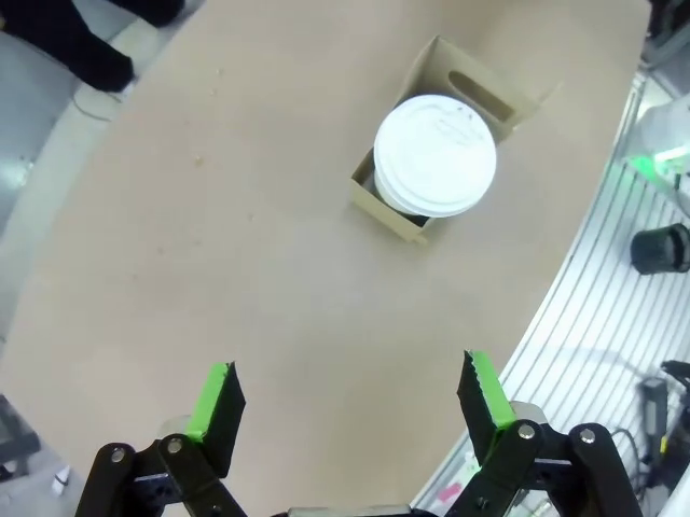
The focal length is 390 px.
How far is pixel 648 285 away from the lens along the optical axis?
585mm

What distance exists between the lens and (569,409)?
0.569m

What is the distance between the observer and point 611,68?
1.463 feet

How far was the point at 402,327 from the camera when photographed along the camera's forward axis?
1.420 ft

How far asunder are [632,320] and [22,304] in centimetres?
102.4

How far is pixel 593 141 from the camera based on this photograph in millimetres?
440

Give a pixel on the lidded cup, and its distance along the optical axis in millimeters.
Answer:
(435, 154), 259 millimeters

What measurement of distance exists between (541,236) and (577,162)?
4.72 inches

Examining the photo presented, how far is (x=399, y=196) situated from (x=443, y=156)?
42 mm

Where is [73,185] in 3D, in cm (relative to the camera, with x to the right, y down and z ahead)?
(-37.9, -11.0, 44.8)

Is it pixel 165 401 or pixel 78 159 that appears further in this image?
pixel 78 159

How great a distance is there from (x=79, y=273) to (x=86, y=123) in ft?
4.340

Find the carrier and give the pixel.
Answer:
[389, 206]

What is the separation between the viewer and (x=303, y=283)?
0.437 m

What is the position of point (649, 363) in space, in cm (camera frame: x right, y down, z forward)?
(58.4, 19.0, 57.0)

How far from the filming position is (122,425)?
431mm

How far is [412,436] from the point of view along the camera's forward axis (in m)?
0.426

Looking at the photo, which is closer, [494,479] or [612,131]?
[494,479]

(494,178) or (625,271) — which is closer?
(494,178)
